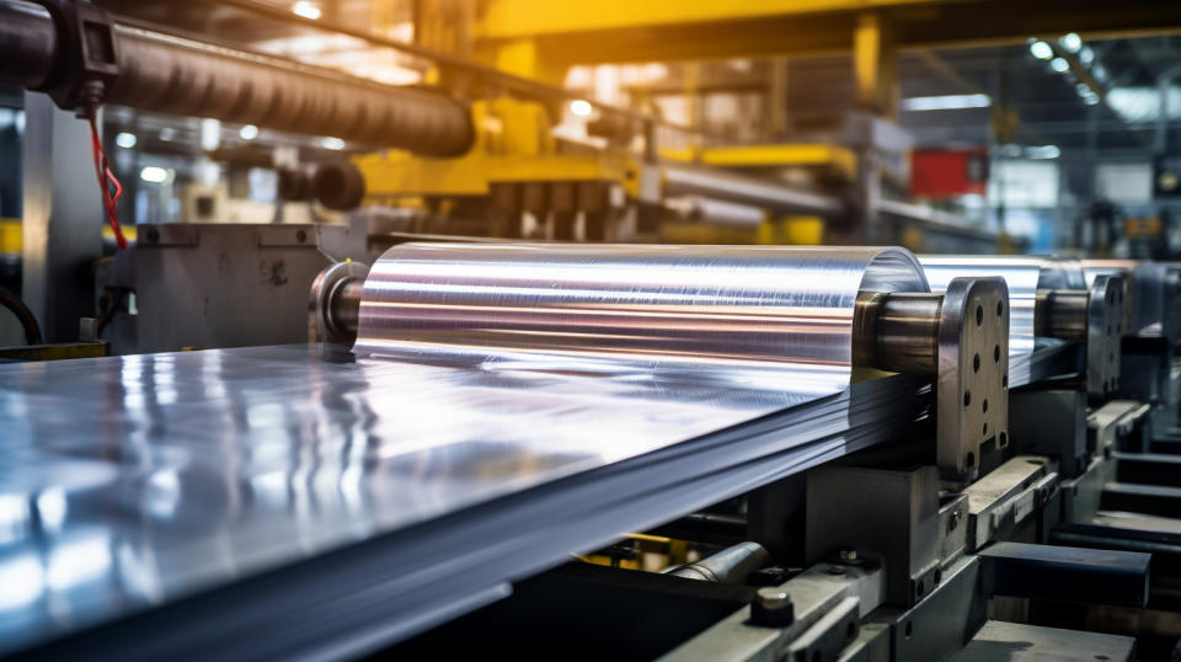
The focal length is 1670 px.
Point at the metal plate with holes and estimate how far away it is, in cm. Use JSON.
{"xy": [973, 372], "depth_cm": 294.5}
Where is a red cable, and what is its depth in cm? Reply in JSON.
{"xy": [106, 182], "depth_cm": 455.3}
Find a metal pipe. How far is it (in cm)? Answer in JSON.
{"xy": [726, 565], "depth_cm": 297.6}
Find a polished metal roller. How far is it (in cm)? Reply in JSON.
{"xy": [695, 318], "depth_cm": 313.4}
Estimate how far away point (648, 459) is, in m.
2.293
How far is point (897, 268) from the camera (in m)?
3.189
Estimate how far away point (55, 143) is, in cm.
484.8
